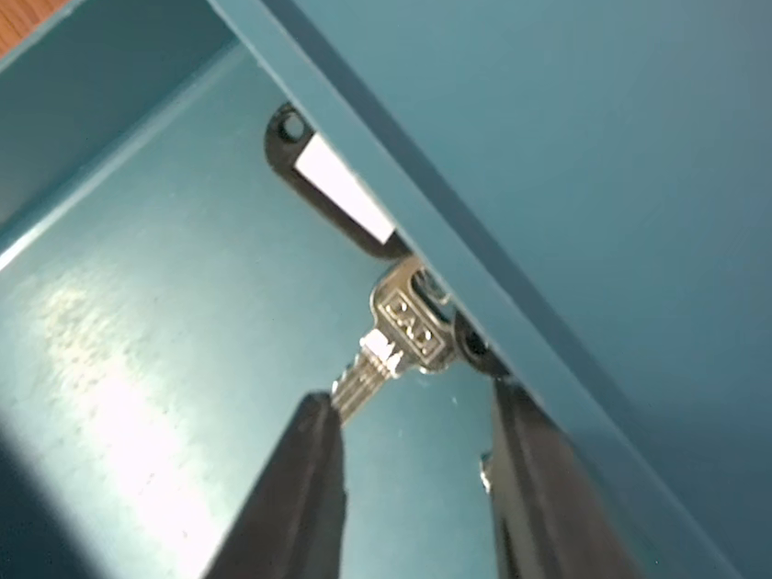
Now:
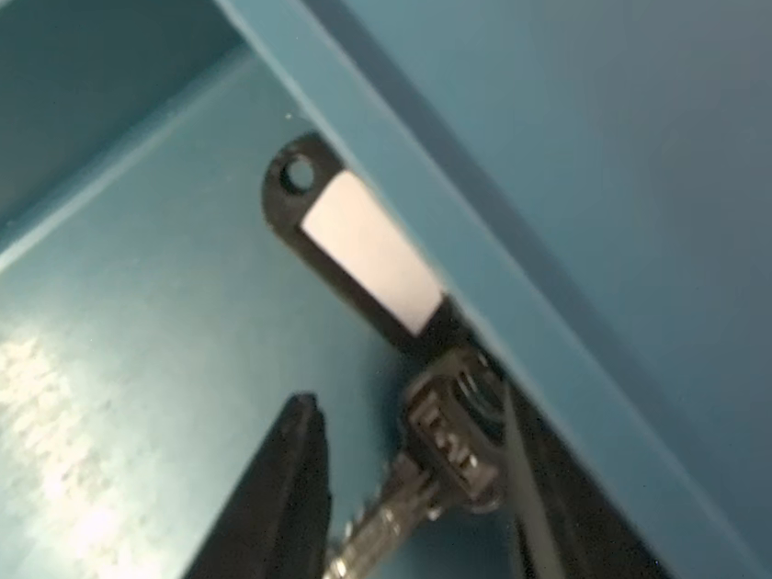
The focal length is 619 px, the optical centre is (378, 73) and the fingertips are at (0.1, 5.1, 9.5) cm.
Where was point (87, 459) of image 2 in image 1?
[142, 339]
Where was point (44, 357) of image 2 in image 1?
[108, 266]
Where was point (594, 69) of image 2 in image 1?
[488, 50]
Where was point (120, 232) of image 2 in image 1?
[160, 175]
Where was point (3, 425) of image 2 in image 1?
[81, 315]
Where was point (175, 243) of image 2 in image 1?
[200, 182]
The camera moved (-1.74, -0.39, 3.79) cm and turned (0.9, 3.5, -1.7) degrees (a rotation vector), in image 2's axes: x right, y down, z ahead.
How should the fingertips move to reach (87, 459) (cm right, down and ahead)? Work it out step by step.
Match in image 1: (142, 339)
Lens distortion: small
With the camera's turn undone = (142, 339) rotated by (-0.9, -3.5, 1.7) degrees = (87, 350)
Shift in y = 350 - 459 = -109 px
Pixels from centre = 350 - 73 = 277 px
Depth = (focal length × move down - pixels from centre × move ahead) / shift = (619 × (-0.39) - 277 × 3.79) / (-109) = (-241.41 - 1049.83) / (-109) = -1291.24 / (-109) = 11.8 cm
Right of the camera ≈ -5.6 cm
Down from the camera ≈ 6.9 cm
Offset = (right, down, depth) - fingertips = (-5.6, 6.9, 11.8) - (0.1, 5.1, 9.5) = (-5.7, 1.8, 2.3) cm
If I closed now, would that point be between the fingertips? no
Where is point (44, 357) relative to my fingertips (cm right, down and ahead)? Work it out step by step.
Match in image 1: (108, 266)
Lens distortion: small
With the camera's turn undone = (108, 266) rotated by (-0.9, -3.5, 1.7) degrees = (54, 274)
Shift in y = 274 - 357 = -83 px
Pixels from centre = 274 - 73 = 201 px
Depth = (focal length × move down - pixels from centre × move ahead) / shift = (619 × (-0.39) - 201 × 3.79) / (-83) = (-241.41 - 761.79) / (-83) = -1003.2 / (-83) = 12.1 cm
Right of the camera ≈ -6.6 cm
Down from the camera ≈ 5.1 cm
Offset = (right, down, depth) - fingertips = (-6.6, 5.1, 12.1) - (0.1, 5.1, 9.5) = (-6.7, 0.0, 2.6) cm
If I closed now, would that point be between the fingertips? no
